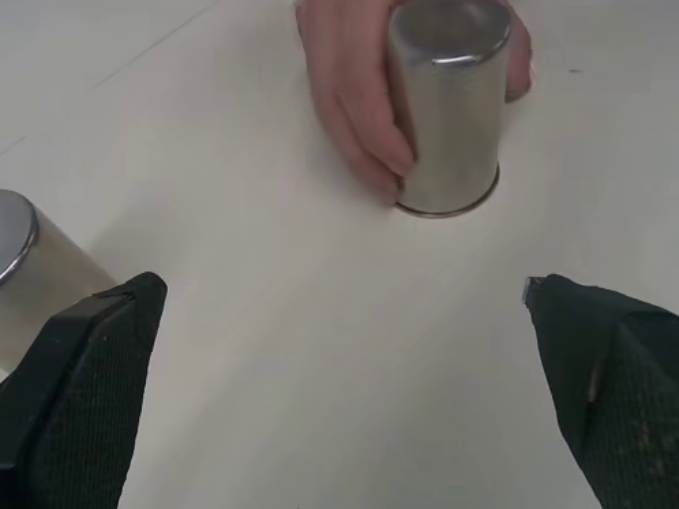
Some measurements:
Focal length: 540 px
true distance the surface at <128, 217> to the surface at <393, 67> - 15.1 centimetres
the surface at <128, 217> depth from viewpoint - 26.6 centimetres
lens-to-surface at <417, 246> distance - 24.3 centimetres
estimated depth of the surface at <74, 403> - 6.3 centimetres
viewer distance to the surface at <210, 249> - 25.1 centimetres
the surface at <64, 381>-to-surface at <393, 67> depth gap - 14.0 centimetres
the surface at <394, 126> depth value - 21.7 centimetres
